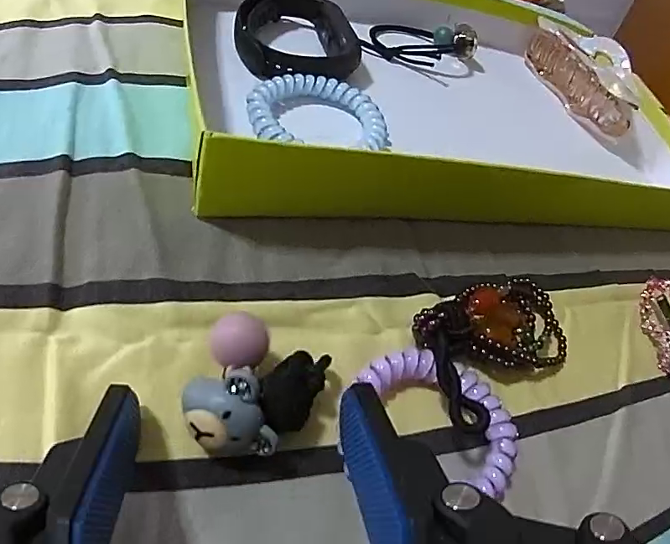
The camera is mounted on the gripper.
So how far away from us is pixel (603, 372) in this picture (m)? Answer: ~0.174 m
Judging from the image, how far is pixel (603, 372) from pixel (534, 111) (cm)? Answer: ~15.1 cm
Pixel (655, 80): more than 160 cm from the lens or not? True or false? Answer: False
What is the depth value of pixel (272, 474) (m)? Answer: ~0.121 m
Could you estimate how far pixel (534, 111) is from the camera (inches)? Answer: ~10.3 in
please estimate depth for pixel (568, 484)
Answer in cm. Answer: ~14.4 cm
